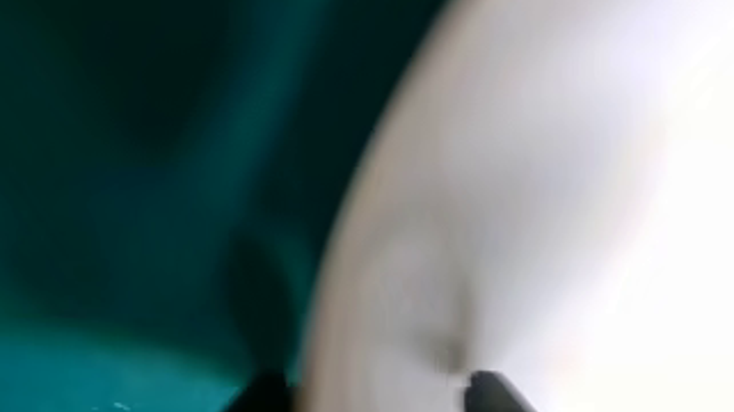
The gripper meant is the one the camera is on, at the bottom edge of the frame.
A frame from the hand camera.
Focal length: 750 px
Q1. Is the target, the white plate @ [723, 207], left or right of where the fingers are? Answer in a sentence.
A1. Relative to my fingers, the white plate is on my right.

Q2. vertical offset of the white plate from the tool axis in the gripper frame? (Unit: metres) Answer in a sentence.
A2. The up/down offset of the white plate from the tool axis, in the gripper frame, is 0.017 m up.

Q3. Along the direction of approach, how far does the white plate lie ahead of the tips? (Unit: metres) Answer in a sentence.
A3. Projected onto the approach axis, the distance from the fingertips to the white plate comes to 0.021 m.

